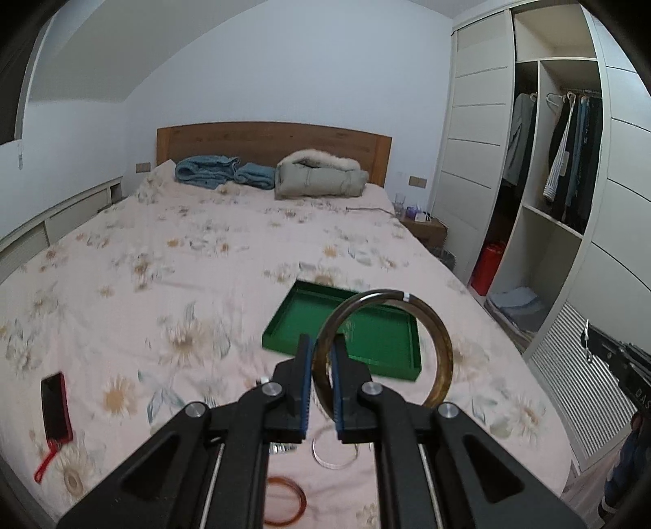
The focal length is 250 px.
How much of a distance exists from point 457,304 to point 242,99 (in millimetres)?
1901

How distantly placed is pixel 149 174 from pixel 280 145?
0.977m

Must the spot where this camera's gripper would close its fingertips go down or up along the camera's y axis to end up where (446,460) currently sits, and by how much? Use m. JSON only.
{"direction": "down", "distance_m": 0.017}

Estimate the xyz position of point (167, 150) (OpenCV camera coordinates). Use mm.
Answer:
(-1249, -992, 1545)

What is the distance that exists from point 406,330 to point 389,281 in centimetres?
21.9

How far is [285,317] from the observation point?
0.542 m

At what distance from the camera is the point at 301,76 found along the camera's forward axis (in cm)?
142.7

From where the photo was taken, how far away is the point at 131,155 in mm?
1525

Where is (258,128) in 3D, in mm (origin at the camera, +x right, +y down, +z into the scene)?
(-469, -1071, 1572)

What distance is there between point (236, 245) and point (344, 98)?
4.911ft

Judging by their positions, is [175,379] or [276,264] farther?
[276,264]

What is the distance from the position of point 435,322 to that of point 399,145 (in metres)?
2.033

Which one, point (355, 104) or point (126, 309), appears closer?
point (126, 309)

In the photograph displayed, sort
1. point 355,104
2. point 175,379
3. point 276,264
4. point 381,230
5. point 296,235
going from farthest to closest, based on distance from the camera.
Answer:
1. point 355,104
2. point 381,230
3. point 296,235
4. point 276,264
5. point 175,379

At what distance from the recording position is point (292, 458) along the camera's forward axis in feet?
0.912

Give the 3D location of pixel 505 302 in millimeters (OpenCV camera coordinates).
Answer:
(1164, 180, 1270)

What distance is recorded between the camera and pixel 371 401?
2.84 inches

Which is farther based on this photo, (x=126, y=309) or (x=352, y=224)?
(x=352, y=224)

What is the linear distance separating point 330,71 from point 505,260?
5.931ft

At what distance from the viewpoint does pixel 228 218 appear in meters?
1.047

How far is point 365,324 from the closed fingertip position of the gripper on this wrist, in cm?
43.9

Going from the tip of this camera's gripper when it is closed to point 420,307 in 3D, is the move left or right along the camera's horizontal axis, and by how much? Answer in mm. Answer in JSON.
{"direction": "right", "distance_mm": 50}

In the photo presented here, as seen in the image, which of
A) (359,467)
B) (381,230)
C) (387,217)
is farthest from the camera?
(387,217)

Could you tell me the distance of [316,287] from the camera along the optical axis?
623 mm

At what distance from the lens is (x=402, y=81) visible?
1.480 metres

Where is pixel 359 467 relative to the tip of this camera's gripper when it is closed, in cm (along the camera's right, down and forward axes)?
(5.3, 24.0, 14.3)

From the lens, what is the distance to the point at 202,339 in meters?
0.438
